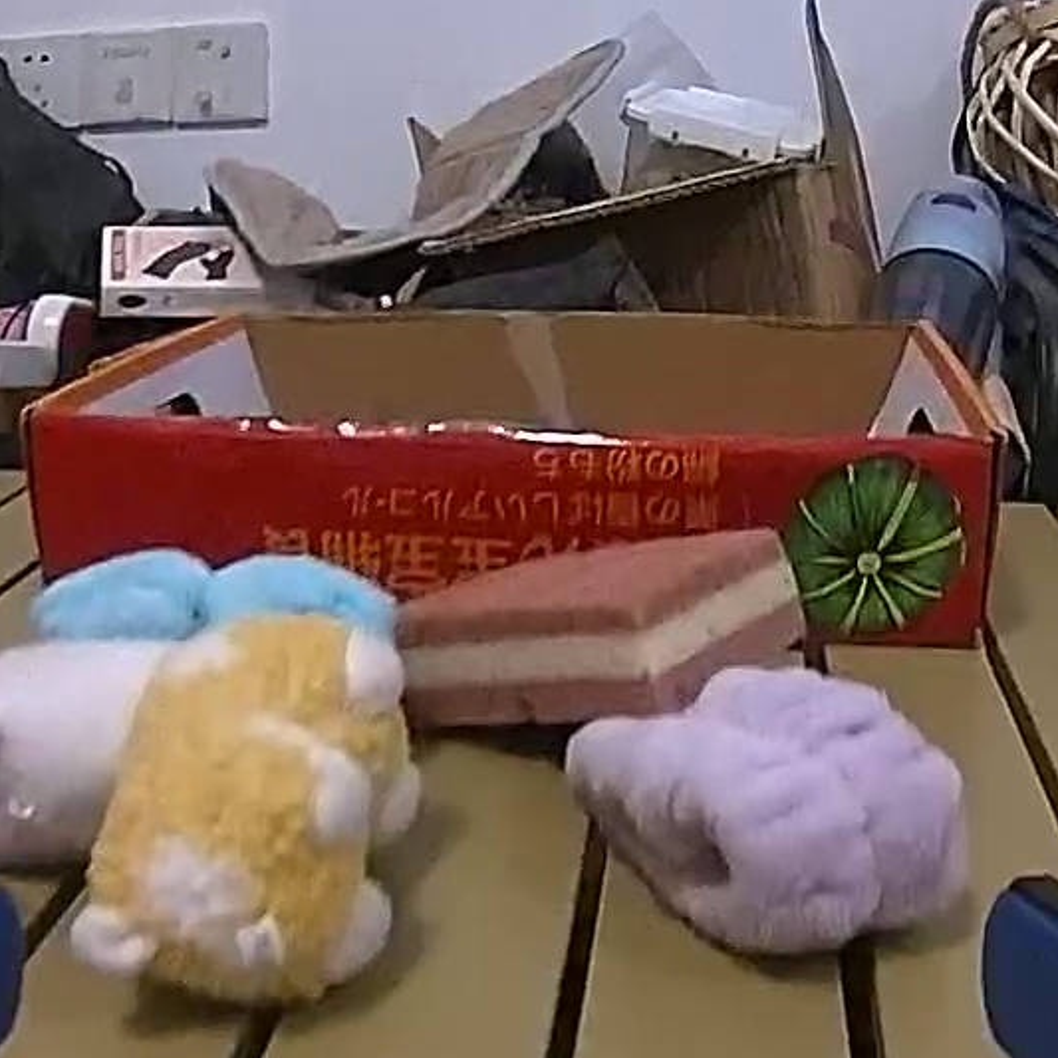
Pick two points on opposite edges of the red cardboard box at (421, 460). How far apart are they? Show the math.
Real span ~ 32.7 cm
Opposite edges: (27, 442), (995, 488)
Apparent span = sqrt((995 - 27)**2 + (488 - 442)**2) = 969 px
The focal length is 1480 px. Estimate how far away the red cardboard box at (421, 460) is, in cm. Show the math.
Distance from the camera = focal length * real span / apparent span = 1480 * 32.7 / 969 = 49.9 cm
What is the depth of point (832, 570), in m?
0.469
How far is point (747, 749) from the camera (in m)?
0.301
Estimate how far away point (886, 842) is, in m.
0.289
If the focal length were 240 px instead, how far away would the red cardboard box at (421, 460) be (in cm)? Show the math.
Distance from the camera = focal length * real span / apparent span = 240 * 32.7 / 969 = 8.1 cm
